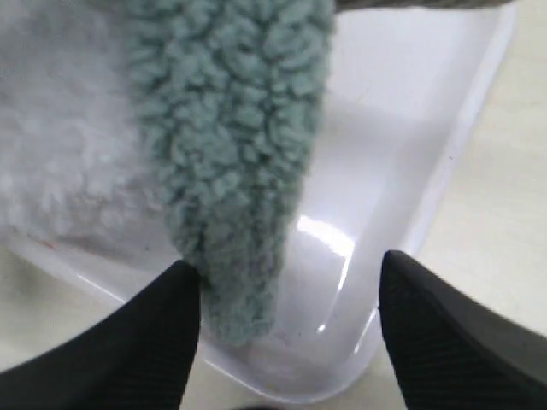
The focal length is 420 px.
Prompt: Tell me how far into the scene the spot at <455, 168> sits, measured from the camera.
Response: 6.9 inches

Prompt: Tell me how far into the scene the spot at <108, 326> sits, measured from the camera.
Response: 3.2 inches

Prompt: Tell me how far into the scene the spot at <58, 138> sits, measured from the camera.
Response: 3.5 inches

